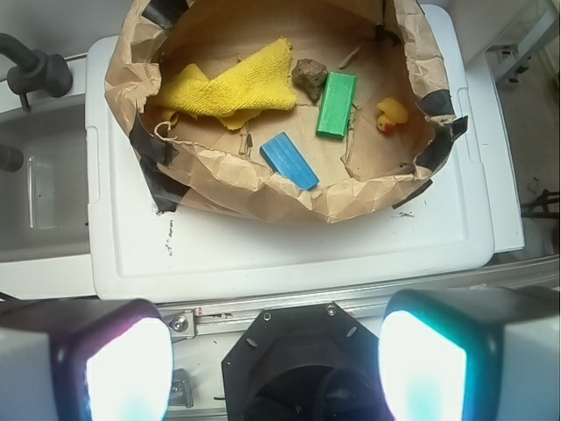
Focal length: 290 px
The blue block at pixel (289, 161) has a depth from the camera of 28 cm.
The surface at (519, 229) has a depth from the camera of 29 cm.
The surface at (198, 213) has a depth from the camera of 29 cm.
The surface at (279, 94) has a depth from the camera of 28 cm.
